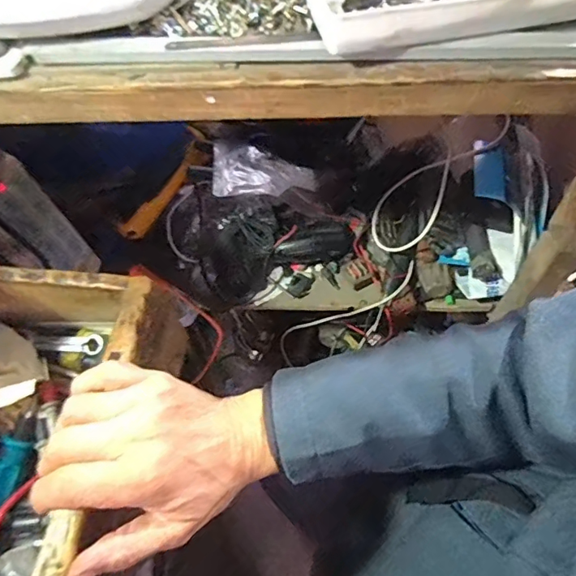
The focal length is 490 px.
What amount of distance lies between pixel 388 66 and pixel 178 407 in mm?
272

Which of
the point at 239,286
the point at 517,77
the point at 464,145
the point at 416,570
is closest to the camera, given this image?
the point at 517,77

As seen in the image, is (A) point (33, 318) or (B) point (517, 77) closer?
(B) point (517, 77)

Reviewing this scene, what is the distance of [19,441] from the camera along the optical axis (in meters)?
0.39

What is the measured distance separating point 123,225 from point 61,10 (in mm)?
392

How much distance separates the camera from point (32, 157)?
2.107ft

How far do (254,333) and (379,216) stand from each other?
1.228 ft

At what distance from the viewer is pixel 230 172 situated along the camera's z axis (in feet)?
2.17

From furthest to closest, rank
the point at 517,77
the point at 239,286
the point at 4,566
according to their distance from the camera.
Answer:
the point at 239,286
the point at 4,566
the point at 517,77

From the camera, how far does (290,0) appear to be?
0.35 meters

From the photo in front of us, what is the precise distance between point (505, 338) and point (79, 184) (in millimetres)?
580

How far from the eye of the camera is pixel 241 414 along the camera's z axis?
356mm

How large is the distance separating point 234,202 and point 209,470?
1.382ft

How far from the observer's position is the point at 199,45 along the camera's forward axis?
1.118 ft

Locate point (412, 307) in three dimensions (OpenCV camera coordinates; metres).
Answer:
(0.165, 0.026, 0.654)

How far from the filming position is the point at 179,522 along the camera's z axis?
31.2 cm

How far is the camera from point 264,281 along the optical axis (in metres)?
0.69

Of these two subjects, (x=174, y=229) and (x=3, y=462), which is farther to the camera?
(x=174, y=229)

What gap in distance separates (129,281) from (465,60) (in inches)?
11.19

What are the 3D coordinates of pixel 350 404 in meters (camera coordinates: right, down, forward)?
(0.043, 0.080, 0.347)

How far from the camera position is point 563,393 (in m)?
0.30

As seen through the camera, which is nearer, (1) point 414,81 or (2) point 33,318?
(1) point 414,81

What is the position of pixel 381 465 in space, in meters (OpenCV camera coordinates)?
(0.065, 0.123, 0.351)
